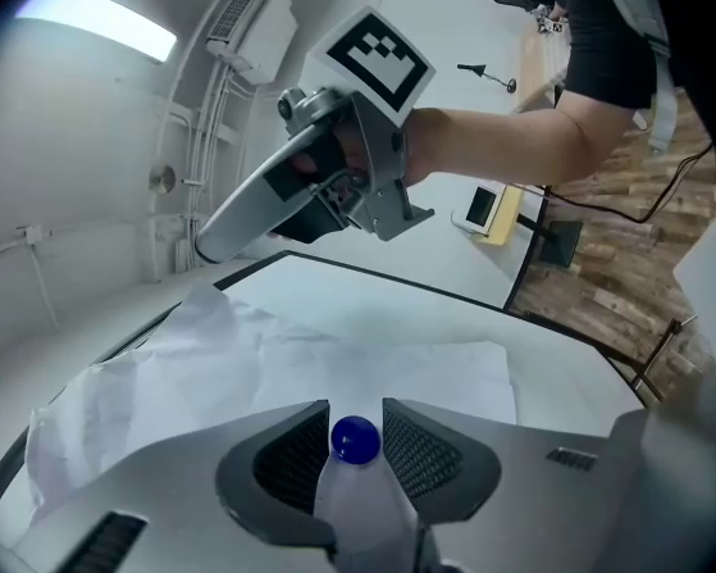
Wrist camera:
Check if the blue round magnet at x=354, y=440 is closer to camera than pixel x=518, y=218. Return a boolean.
True

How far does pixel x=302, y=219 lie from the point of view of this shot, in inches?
The distance between the lens and pixel x=302, y=219 is 6.2 inches.

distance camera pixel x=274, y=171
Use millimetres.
Pixel x=274, y=171 is at a depth of 96 millimetres.

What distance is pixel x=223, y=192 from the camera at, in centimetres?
The camera sees pixel x=223, y=192 at a depth of 162.0 centimetres.

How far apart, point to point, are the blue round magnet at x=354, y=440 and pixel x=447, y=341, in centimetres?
A string stretched from the blue round magnet at x=354, y=440 to pixel x=447, y=341 would measure 16.3 centimetres.

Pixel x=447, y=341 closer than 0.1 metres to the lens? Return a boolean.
False

